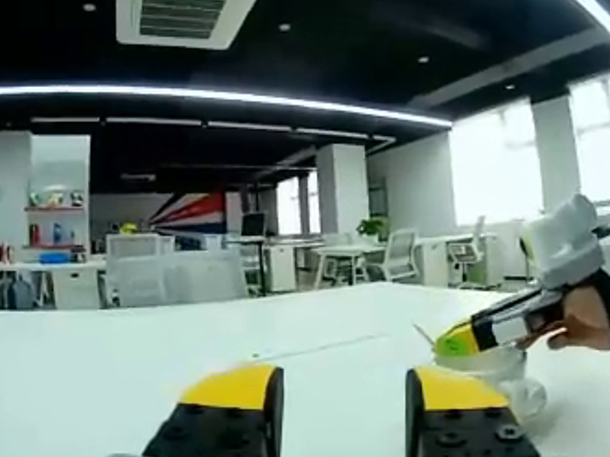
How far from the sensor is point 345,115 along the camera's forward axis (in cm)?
538.6

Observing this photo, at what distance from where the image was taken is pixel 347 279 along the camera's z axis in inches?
189.04

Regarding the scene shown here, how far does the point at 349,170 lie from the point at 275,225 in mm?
1415

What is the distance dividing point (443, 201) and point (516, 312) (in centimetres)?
590.2

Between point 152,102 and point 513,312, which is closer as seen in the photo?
point 513,312

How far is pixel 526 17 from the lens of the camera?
9.002ft

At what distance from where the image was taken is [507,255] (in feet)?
16.670

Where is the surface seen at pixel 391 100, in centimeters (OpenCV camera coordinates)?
(115.3, -170.6, 493.1)

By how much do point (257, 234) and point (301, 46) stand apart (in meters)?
1.827

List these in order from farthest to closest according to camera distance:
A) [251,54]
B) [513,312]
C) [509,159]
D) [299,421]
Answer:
[509,159]
[251,54]
[299,421]
[513,312]

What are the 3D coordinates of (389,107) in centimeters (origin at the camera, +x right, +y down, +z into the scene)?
(114.4, -162.9, 502.5)

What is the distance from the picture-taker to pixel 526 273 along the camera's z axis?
4819 mm

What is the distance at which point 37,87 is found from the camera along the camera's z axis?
3.167 meters

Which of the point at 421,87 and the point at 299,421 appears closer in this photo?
the point at 299,421

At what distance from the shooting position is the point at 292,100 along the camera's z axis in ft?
14.433

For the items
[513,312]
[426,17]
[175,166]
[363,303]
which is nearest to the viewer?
[513,312]

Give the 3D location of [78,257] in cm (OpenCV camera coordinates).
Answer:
(-219.5, 31.6, 331.7)

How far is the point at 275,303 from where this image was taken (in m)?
1.126

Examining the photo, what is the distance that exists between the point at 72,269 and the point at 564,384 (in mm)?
3256

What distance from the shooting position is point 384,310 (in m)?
0.935

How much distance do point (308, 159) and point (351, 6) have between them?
3.359 meters

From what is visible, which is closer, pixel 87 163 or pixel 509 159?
pixel 87 163

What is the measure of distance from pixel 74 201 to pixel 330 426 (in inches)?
158.35
